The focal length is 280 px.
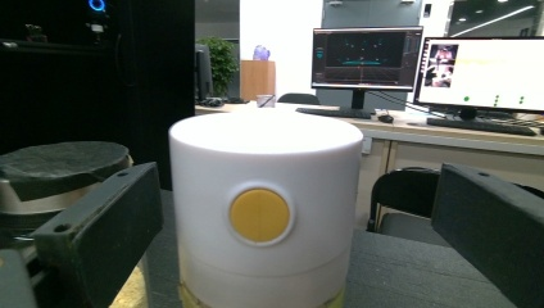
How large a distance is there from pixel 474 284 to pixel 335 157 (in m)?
0.209

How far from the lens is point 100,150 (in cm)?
13.6

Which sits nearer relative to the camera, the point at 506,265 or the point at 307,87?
the point at 506,265

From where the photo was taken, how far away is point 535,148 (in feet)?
3.829

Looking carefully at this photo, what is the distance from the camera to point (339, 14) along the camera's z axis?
3.962 metres

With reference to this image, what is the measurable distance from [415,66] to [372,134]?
525 millimetres

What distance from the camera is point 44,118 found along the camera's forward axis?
3.698ft

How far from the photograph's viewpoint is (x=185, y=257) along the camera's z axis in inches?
2.75

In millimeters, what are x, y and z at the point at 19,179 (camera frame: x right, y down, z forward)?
(-91, 10, 101)

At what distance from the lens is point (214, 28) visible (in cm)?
484.4

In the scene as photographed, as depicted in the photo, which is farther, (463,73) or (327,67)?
(327,67)

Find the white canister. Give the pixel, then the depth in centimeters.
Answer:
(264, 212), 6.5 centimeters

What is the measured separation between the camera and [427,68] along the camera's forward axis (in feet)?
4.801

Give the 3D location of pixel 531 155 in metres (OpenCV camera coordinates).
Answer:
(1.120, 0.013, 1.189)

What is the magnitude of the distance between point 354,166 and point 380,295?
0.512ft

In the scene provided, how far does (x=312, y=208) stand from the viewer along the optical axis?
0.067 meters

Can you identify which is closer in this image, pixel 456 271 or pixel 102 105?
pixel 456 271

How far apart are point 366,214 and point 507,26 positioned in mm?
3629
